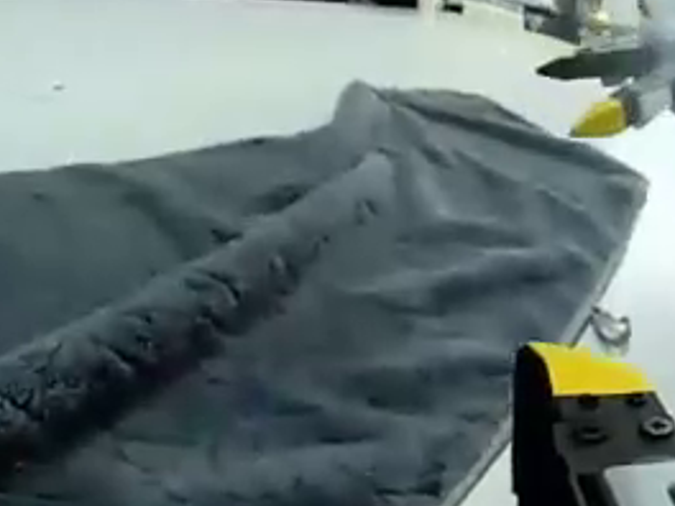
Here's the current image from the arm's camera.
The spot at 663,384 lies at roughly 10.1 inches from the camera.
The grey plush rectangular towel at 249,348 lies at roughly 8.8 inches from the camera.
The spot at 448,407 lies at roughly 8.7 inches from the camera.
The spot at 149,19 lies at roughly 30.9 inches from the camera.
